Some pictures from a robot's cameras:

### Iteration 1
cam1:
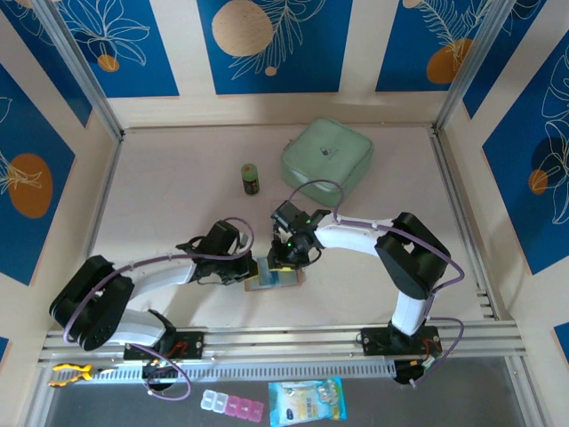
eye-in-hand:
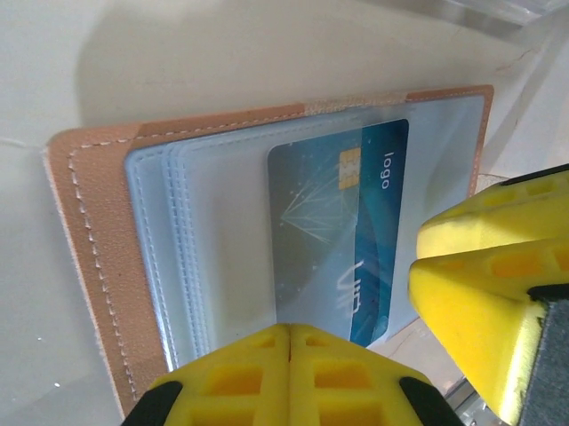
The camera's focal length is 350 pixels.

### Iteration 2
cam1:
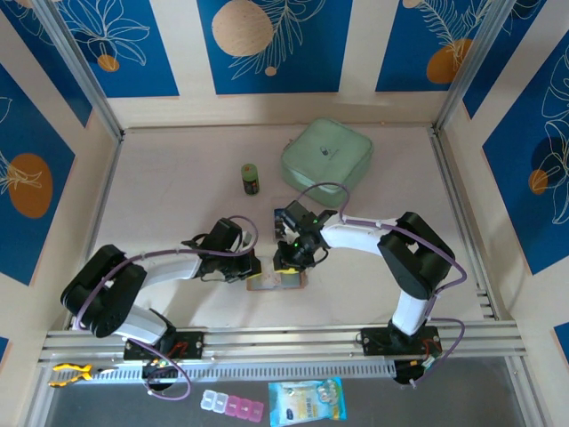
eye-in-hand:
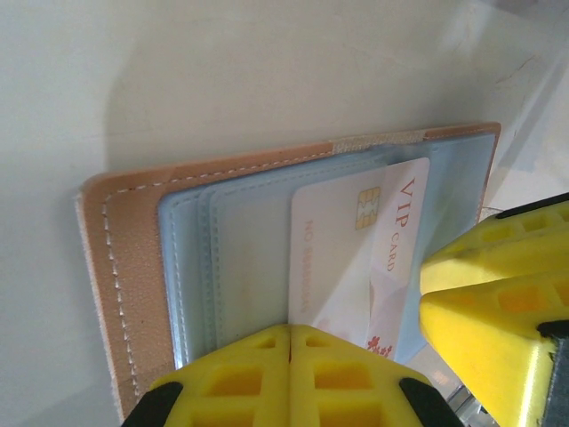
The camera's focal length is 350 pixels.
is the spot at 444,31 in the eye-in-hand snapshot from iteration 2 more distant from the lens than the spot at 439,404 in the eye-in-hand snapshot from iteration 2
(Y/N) Y
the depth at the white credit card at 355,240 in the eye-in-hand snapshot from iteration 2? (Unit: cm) About 10.0 cm.
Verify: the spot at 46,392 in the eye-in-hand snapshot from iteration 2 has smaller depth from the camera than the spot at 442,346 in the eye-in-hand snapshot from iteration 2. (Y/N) Y
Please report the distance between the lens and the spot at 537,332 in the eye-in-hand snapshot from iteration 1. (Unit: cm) It's about 6.8 cm away.
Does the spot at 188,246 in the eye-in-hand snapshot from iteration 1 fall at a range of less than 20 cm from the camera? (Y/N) Y
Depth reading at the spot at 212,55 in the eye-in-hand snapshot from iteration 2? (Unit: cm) 6.5 cm or so.
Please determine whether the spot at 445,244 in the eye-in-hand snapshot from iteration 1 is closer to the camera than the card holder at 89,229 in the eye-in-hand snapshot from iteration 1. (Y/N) N
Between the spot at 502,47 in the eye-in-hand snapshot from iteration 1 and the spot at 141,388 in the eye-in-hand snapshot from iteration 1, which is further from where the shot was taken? The spot at 502,47 in the eye-in-hand snapshot from iteration 1 is farther.
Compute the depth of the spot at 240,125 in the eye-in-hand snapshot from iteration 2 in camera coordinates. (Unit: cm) Roughly 7.4 cm.
